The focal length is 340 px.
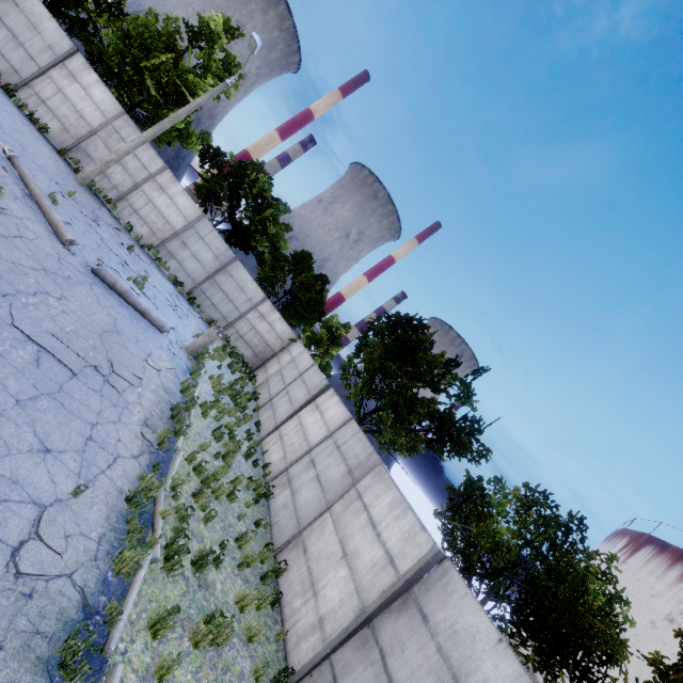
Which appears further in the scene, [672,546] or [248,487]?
[672,546]

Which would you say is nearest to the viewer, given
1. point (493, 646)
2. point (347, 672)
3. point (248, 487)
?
point (493, 646)

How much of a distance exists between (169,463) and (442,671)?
20.8ft

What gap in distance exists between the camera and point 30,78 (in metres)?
15.9

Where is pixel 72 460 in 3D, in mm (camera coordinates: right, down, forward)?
(-4254, 1878, 5391)

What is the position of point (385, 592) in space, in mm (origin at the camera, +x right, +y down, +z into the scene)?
(832, 4720, 6414)

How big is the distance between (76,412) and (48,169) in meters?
13.1

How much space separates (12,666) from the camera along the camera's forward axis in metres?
3.24

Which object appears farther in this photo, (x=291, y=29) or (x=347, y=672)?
(x=291, y=29)

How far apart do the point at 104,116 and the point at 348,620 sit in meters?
23.0

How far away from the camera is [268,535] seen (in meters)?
9.47

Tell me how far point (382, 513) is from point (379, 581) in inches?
54.2

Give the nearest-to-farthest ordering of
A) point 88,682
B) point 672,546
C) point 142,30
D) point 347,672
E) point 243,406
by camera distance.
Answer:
point 88,682, point 347,672, point 243,406, point 142,30, point 672,546

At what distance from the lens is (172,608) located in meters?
4.83

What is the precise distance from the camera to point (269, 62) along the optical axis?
7956 cm

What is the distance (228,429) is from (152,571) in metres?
6.68

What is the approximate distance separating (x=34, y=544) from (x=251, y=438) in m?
9.01

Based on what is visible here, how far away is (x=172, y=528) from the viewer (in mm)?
6277

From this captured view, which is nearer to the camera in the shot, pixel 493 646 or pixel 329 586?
pixel 493 646

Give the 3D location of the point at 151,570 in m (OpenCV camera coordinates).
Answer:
(-2.97, 3.57, 5.33)

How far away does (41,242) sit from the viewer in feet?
30.0

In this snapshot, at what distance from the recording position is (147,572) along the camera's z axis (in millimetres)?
5250

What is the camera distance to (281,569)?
27.2ft
